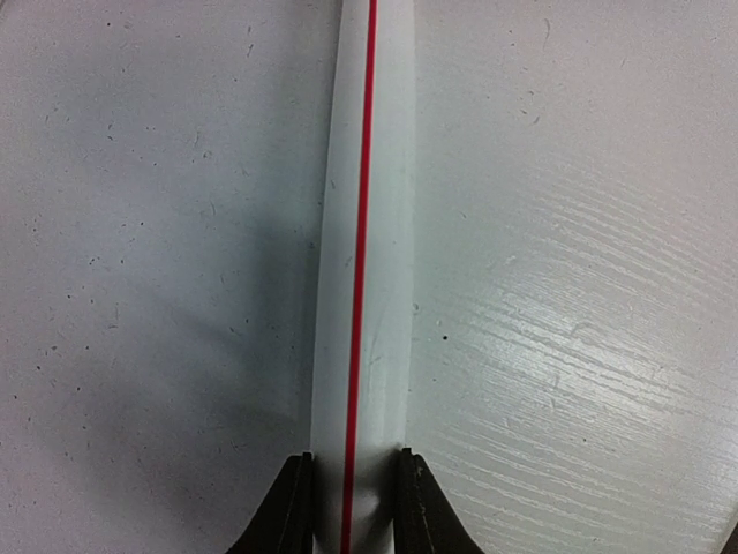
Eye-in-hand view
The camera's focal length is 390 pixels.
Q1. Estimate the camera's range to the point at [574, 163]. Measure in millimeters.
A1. 110

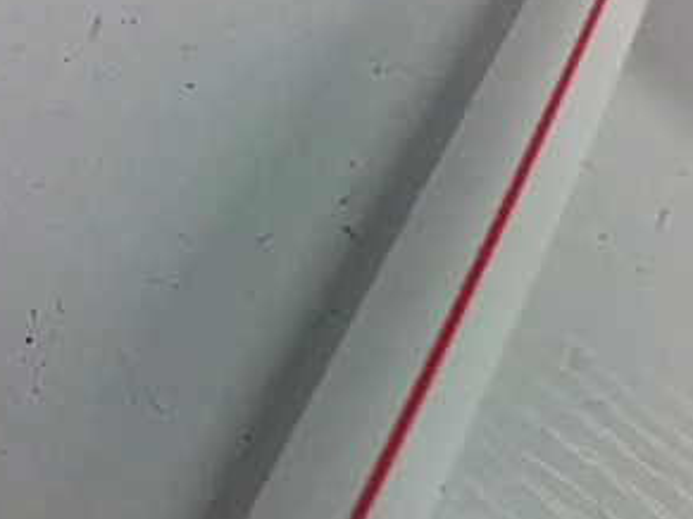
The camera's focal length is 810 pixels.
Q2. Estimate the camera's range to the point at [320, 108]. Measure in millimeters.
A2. 163

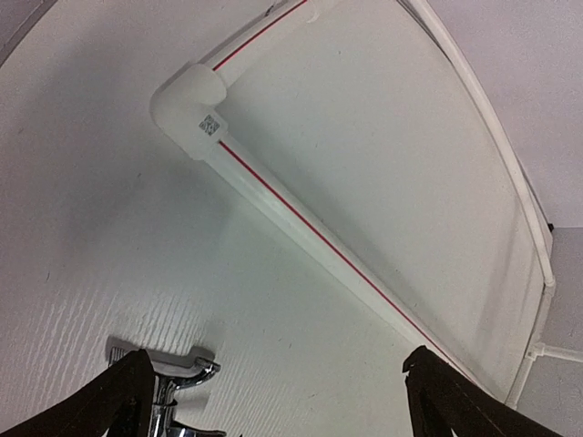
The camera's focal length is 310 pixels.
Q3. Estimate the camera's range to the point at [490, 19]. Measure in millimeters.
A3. 330

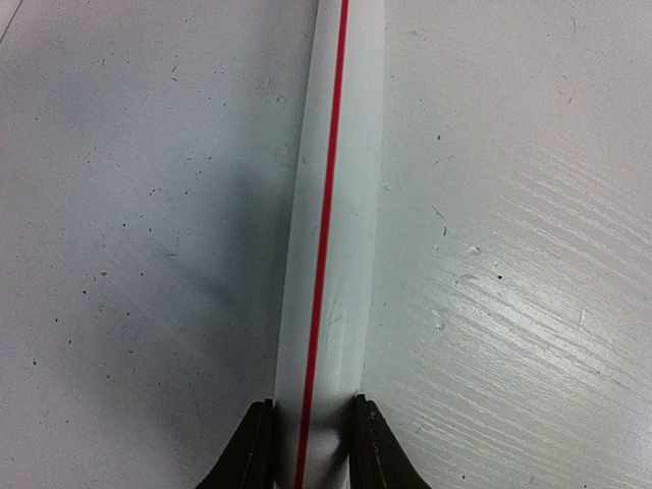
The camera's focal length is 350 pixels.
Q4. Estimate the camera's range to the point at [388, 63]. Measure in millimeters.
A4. 122

